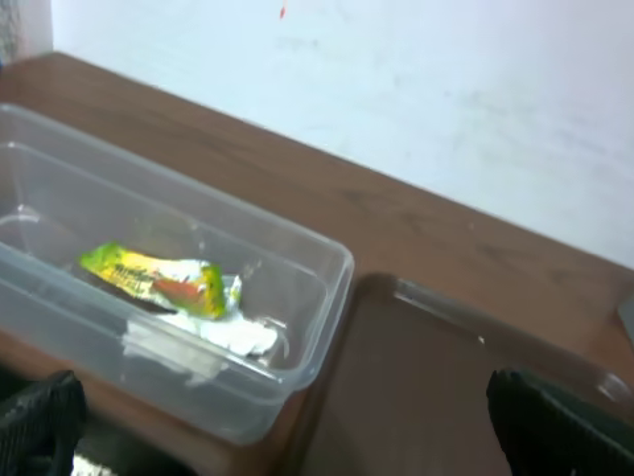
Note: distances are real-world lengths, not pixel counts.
Give me the direct distance from the point at (136, 357) to the point at (231, 447). Answer: 3.5 inches
delta depth the point at (620, 179) vs the point at (16, 349)? Answer: 12.0 inches
Am I right that the point at (136, 357) is closer to the camera than the point at (7, 42), or not? True or false? Answer: True
The point at (457, 314) and the point at (359, 403): which of them is farther from the lens? Answer: The point at (457, 314)
Determine whether the point at (231, 447) is located at a distance greater than 5 inches from the camera. True or false? Answer: True
How much is the distance from the point at (359, 403) to the point at (457, 314)? Answer: 6.5 inches
